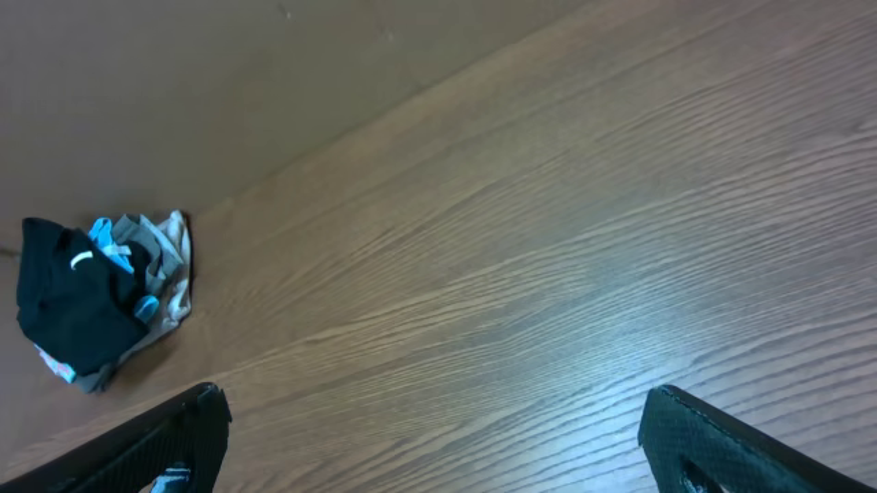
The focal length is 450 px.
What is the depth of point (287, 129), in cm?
77.5
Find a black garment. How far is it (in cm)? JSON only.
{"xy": [77, 321], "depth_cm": 67.7}
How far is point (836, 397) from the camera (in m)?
0.34
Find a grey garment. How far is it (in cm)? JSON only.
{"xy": [129, 232], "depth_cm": 80.1}
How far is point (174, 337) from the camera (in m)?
0.76
